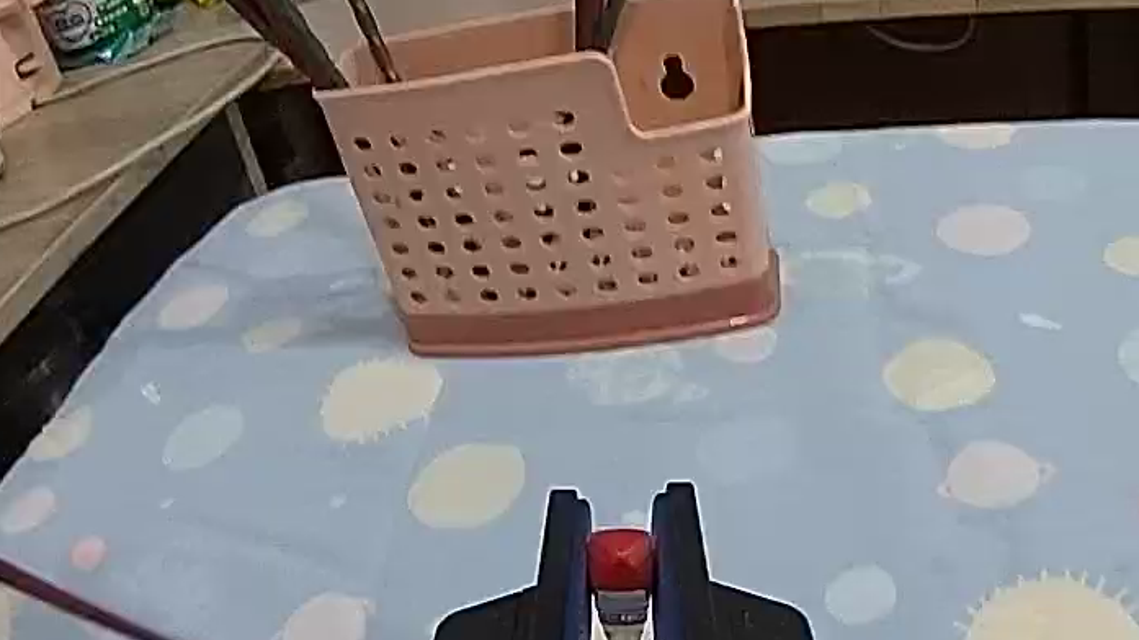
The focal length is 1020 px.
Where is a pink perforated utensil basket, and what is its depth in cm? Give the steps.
Location: (549, 198)
Edge pixels: (364, 212), (753, 152)
Apparent span = √((753 - 364)² + (212 - 152)²) = 394 px
Real span ≈ 18.0 cm
Distance from the camera = focal length · real span / apparent span = 1020 · 18.0 / 394 = 46.6 cm
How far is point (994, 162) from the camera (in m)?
0.547
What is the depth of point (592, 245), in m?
0.451
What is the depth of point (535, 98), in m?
0.409
